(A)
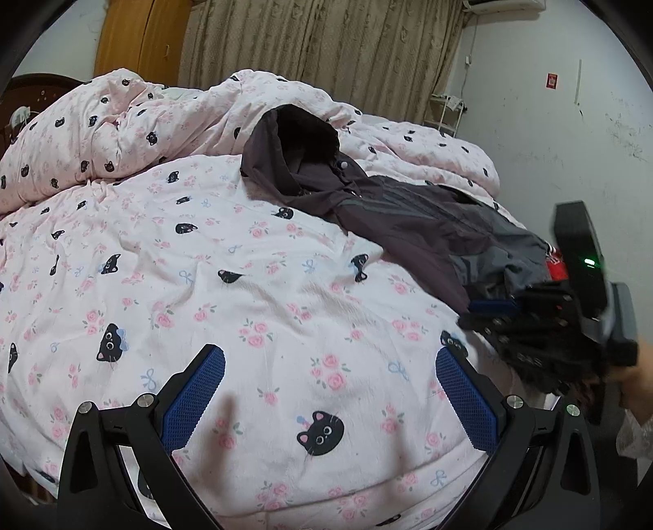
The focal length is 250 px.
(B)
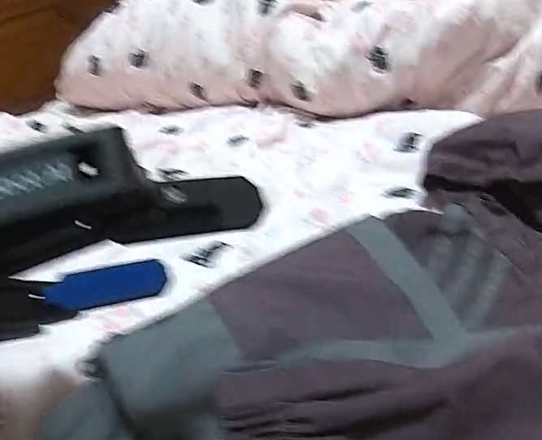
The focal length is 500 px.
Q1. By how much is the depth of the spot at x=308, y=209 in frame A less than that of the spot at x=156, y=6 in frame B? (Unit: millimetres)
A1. 429 millimetres.

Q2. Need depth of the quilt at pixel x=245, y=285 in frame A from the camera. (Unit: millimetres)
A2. 203 millimetres.

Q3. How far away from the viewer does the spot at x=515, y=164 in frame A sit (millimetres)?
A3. 1201 millimetres.

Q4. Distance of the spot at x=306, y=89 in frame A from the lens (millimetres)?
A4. 477 millimetres.

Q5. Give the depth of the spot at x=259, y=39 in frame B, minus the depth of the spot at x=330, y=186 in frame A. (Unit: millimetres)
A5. 284 millimetres.

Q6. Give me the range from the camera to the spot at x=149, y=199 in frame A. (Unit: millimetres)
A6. 337 millimetres.

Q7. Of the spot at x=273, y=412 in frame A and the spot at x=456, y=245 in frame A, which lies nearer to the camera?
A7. The spot at x=273, y=412 in frame A.

